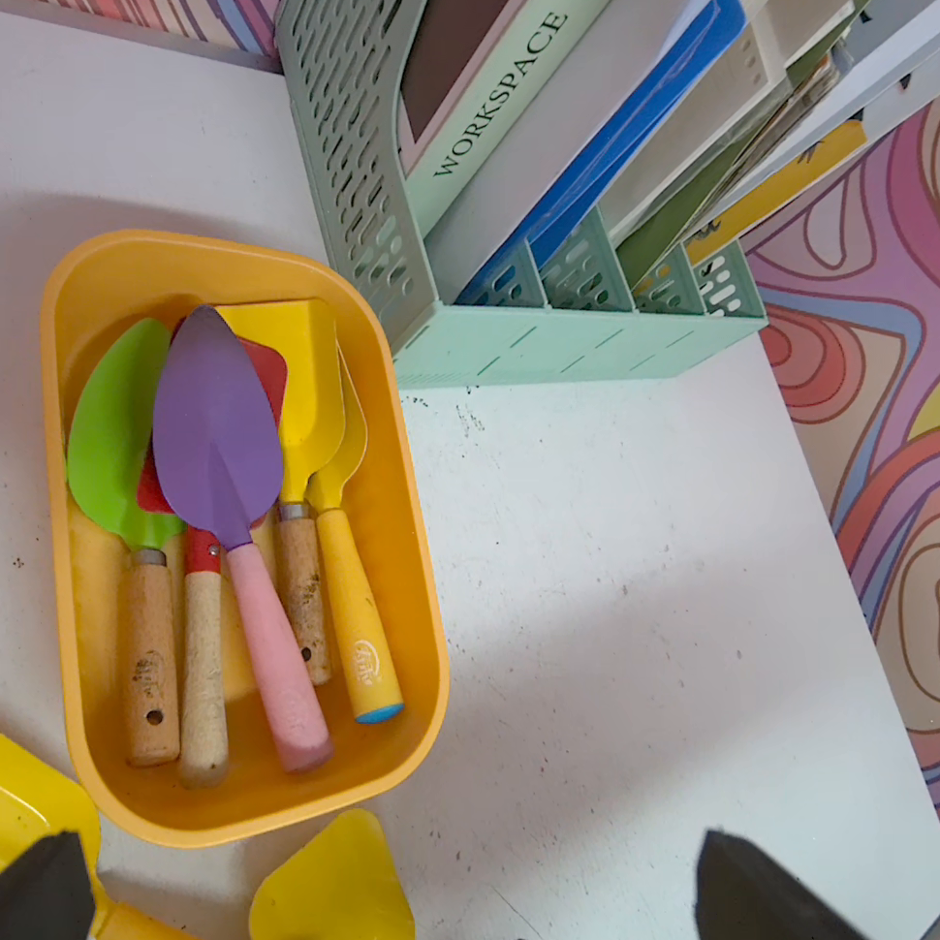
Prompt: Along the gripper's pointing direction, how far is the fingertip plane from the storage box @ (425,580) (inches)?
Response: 8.1

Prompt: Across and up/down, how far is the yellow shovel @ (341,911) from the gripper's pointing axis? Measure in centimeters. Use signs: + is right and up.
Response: -2.1, -21.1

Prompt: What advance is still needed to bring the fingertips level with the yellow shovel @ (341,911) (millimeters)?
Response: 131

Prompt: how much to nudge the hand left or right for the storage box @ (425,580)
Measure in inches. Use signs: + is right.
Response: +0.8

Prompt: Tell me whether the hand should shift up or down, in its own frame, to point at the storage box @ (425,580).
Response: down

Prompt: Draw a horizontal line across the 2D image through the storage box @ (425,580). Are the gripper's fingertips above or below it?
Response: below

